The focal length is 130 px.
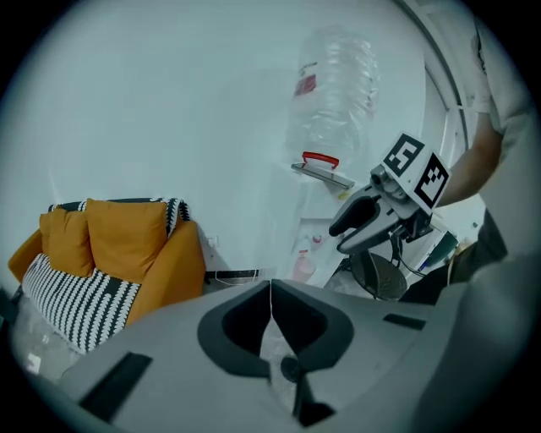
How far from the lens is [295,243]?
16.20 inches

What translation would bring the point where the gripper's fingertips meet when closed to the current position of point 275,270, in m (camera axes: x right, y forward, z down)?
(0.017, 0.349, 0.146)

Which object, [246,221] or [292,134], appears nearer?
[292,134]

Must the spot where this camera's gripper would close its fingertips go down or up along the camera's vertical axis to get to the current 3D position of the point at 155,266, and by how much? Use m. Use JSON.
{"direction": "down", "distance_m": 0.113}

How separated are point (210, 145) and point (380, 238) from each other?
60.0 centimetres

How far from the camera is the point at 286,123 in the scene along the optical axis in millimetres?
458

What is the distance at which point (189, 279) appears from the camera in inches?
19.20

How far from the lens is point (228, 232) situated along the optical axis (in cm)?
68.4

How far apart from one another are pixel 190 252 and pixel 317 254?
55.8 centimetres

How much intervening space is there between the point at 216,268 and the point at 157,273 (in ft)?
1.76

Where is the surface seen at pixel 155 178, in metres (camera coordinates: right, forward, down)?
(-0.529, 0.466, -0.183)

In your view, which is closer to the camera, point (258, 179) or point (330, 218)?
point (330, 218)

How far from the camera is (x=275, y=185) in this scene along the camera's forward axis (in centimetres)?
44.7

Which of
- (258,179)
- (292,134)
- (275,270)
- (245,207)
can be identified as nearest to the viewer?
(292,134)

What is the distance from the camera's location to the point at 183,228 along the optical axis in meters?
0.53

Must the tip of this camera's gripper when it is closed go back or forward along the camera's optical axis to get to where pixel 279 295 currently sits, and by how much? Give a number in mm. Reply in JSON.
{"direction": "back", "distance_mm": 22}

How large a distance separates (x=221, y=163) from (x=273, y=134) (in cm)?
24.8

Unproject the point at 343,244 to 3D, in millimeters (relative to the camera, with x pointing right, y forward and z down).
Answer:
(110, 172, 41)

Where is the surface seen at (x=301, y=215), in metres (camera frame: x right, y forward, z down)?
(0.082, 0.323, -0.005)

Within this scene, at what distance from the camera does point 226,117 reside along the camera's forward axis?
0.41m

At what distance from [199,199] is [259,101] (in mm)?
501

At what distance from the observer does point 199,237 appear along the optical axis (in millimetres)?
667

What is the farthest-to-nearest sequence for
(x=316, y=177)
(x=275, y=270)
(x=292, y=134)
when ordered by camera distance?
(x=275, y=270), (x=292, y=134), (x=316, y=177)

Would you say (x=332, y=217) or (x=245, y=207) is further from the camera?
(x=245, y=207)

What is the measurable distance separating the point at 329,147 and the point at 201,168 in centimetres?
49.5

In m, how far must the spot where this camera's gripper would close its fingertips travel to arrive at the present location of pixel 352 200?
0.19

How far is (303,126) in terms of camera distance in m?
0.29
